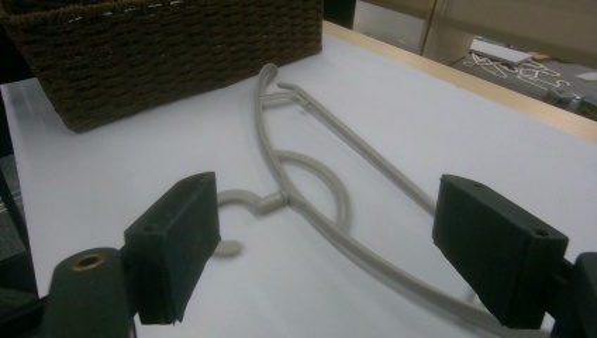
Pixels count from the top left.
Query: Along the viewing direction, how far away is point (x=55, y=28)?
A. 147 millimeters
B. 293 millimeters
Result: B.
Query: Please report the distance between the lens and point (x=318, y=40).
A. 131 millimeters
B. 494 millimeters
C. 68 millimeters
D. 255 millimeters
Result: B.
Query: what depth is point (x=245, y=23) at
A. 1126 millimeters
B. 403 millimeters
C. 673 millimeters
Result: B.
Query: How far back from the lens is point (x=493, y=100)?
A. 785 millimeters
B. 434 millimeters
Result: B.
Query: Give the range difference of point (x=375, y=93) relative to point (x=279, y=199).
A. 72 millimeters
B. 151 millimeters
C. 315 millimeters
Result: B.
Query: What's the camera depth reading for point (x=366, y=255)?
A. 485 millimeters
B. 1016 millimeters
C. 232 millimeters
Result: C.
